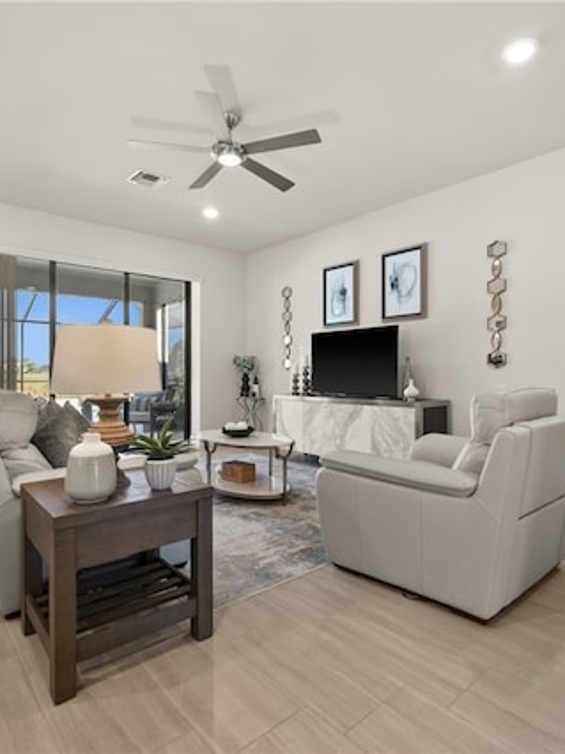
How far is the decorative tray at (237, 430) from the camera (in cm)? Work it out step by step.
Endpoints: (220, 430), (254, 430)
Actual size ≈ 27.3 cm
Size in pixels = 254 - 220 = 34 px
Focal length ≈ 460 px
Distance from the camera = focal length × actual size / size in pixels = 460 × 27.3 / 34 = 369.4 cm
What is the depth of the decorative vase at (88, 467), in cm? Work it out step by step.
Endpoints: (91, 431), (91, 503)
Actual size ≈ 24.4 cm
Size in pixels = 503 - 431 = 72 px
Distance from the camera = focal length × actual size / size in pixels = 460 × 24.4 / 72 = 155.9 cm
